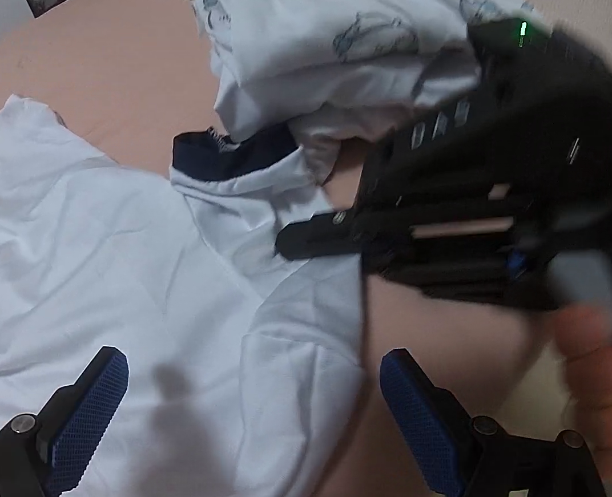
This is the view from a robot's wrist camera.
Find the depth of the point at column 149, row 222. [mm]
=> around 158 mm
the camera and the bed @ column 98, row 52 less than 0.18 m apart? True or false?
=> false
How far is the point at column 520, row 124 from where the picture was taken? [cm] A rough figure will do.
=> around 7 cm
